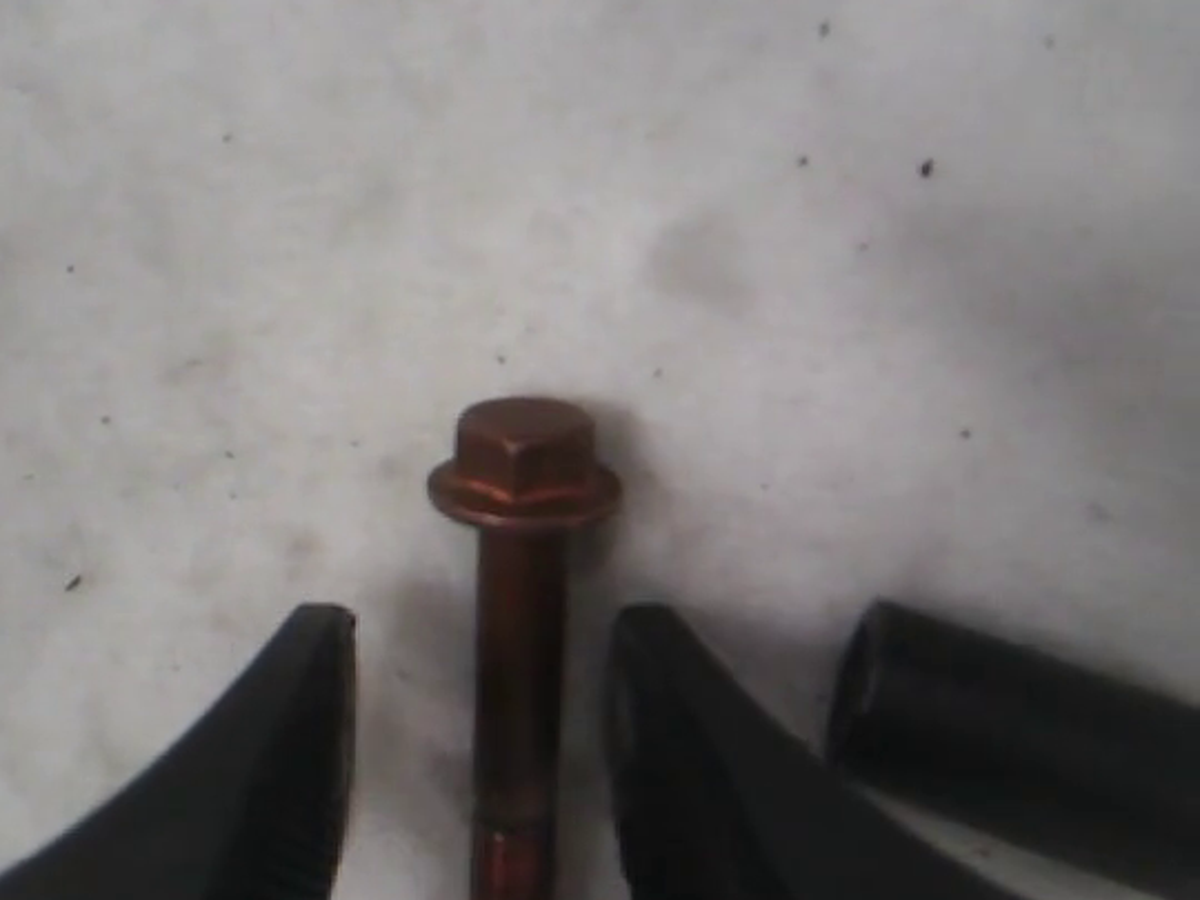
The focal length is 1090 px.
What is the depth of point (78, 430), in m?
0.139
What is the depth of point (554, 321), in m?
0.119
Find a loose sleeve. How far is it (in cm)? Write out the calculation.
Pixel: (1023, 752)
Edges: (1000, 839), (1064, 661)
Size in the image = sqrt((1064 - 1000)^2 + (839 - 661)^2) = 189 px
Real size ≈ 1.8 cm
Depth = focal length * real size / size in the image = 1090 * 1.8 / 189 = 10.4 cm
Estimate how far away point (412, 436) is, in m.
0.126
